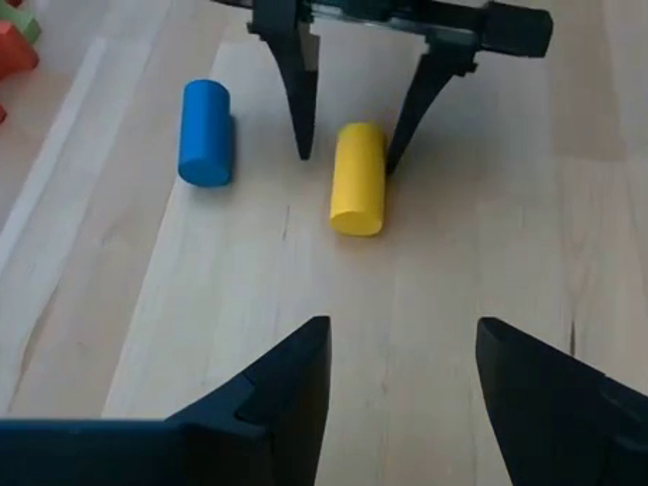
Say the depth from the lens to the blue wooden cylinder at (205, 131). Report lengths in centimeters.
Its depth is about 26.7 centimeters.
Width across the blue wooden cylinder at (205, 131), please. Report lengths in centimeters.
That'd be about 3.2 centimeters.
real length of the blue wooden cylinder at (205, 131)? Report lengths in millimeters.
About 67 millimeters.
